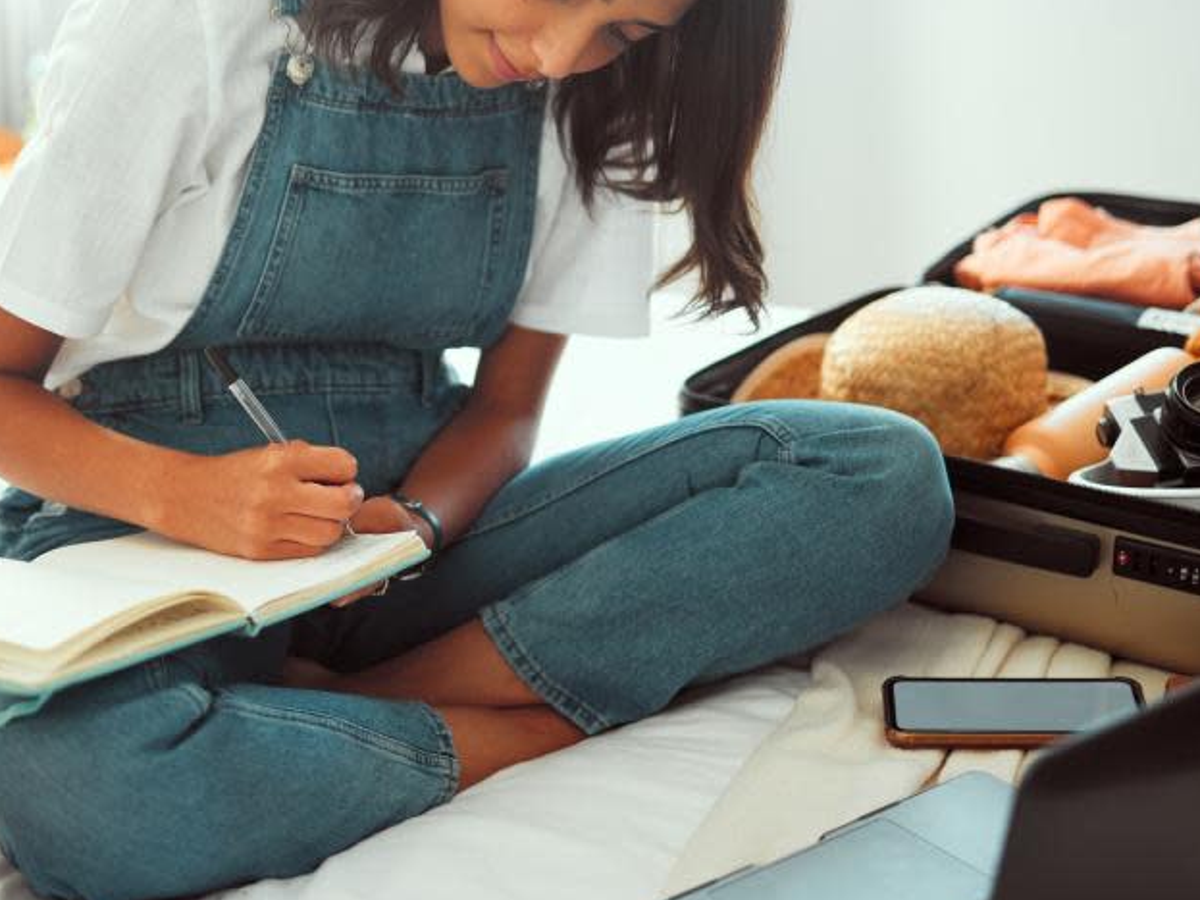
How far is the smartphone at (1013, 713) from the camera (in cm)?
126.0
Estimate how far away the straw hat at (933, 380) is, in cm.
155.7
